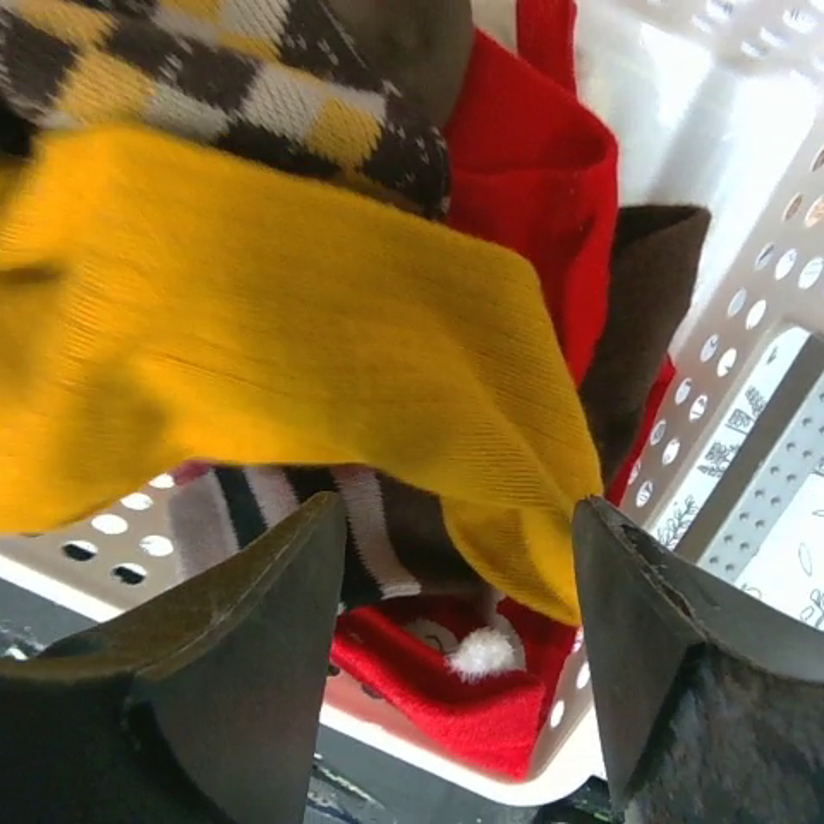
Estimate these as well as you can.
forward reach from the gripper tips to the basket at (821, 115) ... 12 cm
the basket left or right of hand ... Right
